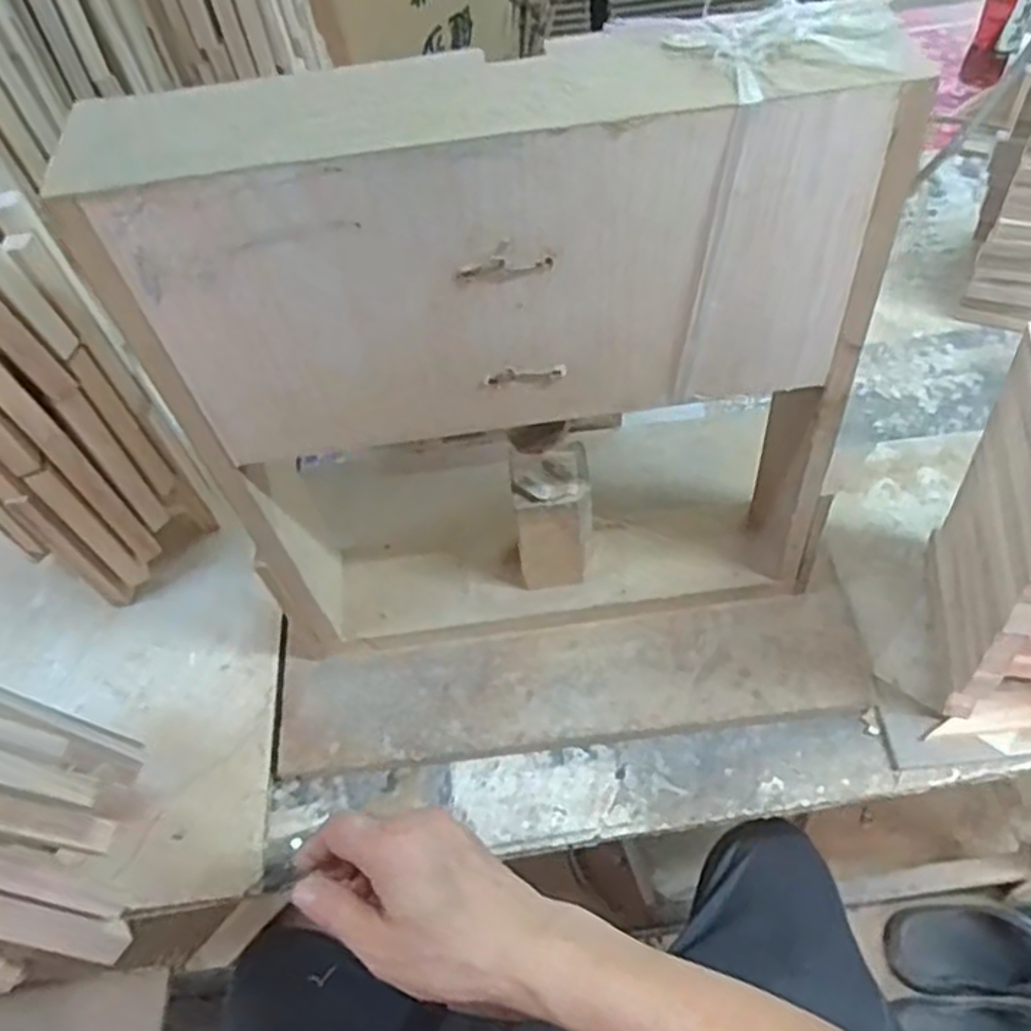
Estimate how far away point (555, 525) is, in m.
0.616
